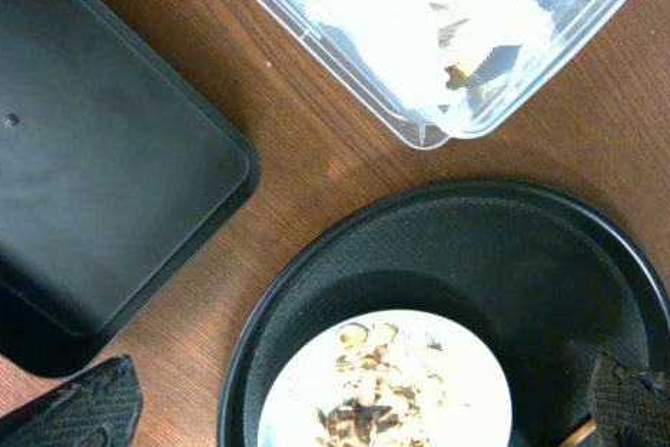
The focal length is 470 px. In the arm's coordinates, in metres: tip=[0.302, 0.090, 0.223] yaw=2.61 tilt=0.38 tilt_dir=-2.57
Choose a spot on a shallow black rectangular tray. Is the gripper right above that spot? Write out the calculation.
Shallow black rectangular tray: pixel (83, 168)
Where the gripper would land: (309, 224)
Gap right in the picture ~ -0.141 m
Gap up in the picture ~ 0.038 m
Picture right, in the arm's axes = (cos(yaw), sin(yaw)) = (cos(2.61), sin(2.61)) = (-0.862, 0.507)
Picture up, in the arm's axes = (-sin(yaw), cos(yaw)) = (-0.507, -0.862)
Move = gap right * picture right + gap up * picture up = -0.141 * (-0.862, 0.507) + 0.038 * (-0.507, -0.862) = (0.102, -0.104) m
Goal = tip + move = (0.302, 0.090) + (0.102, -0.104) = (0.404, -0.014) m
Distance to move = sqrt(0.102**2 + (-0.104)**2) = 0.146 m
Lined up (within 0.02 m)? 0.146 >= 0.02, so no
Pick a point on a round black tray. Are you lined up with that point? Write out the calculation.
Round black tray: pixel (490, 254)
Where the gripper would land: (309, 224)
Gap right in the picture ~ 0.134 m
Gap up in the picture ~ -0.025 m
Picture right, in the arm's axes = (cos(yaw), sin(yaw)) = (cos(2.61), sin(2.61)) = (-0.862, 0.507)
Picture up, in the arm's axes = (-sin(yaw), cos(yaw)) = (-0.507, -0.862)
Move = gap right * picture right + gap up * picture up = 0.134 * (-0.862, 0.507) + (-0.025) * (-0.507, -0.862) = (-0.103, 0.089) m
Goal = tip + move = (0.302, 0.090) + (-0.103, 0.089) = (0.199, 0.179) m
Distance to move = sqrt((-0.103)**2 + 0.089**2) = 0.136 m
Lined up (within 0.02 m)? 0.136 >= 0.02, so no
